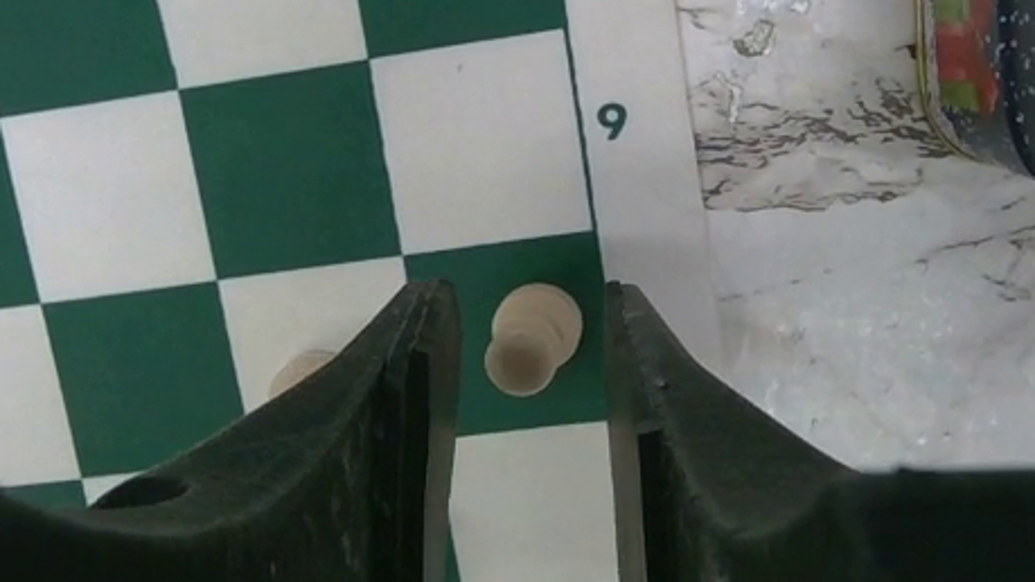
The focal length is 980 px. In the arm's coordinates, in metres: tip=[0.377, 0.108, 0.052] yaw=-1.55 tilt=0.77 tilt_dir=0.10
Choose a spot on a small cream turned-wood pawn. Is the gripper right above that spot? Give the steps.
Small cream turned-wood pawn: at (540, 319)
Where the gripper would land: (548, 261)
Offset right in the image ≈ -0.001 m
Offset up in the image ≈ -0.009 m
Image right, in the arm's axes = (cos(yaw), sin(yaw)) = (cos(-1.55), sin(-1.55)) = (0.021, -1.000)
Image up, in the arm's axes = (-sin(yaw), cos(yaw)) = (1.000, 0.021)
Move = offset right * image right + offset up * image up = -0.001 * (0.021, -1.000) + (-0.009) * (1.000, 0.021) = (-0.009, 0.001) m
Target = tip + move = (0.377, 0.108) + (-0.009, 0.001) = (0.368, 0.109) m
Length of the move = sqrt((-0.009)^2 + 0.001^2) = 0.009 m
Lined up (within 0.02 m)? 0.009 < 0.02, so yes
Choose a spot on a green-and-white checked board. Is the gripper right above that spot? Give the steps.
Green-and-white checked board: at (140, 25)
Where the gripper would land: (548, 261)
Offset right in the image ≈ -0.075 m
Offset up in the image ≈ 0.045 m
Image right, in the arm's axes = (cos(yaw), sin(yaw)) = (cos(-1.55), sin(-1.55)) = (0.021, -1.000)
Image up, in the arm's axes = (-sin(yaw), cos(yaw)) = (1.000, 0.021)
Move = offset right * image right + offset up * image up = -0.075 * (0.021, -1.000) + 0.045 * (1.000, 0.021) = (0.043, 0.076) m
Target = tip + move = (0.377, 0.108) + (0.043, 0.076) = (0.420, 0.184) m
Length of the move = sqrt(0.043^2 + 0.076^2) = 0.087 m
Lined up (within 0.02 m)? 0.087 >= 0.02, so no
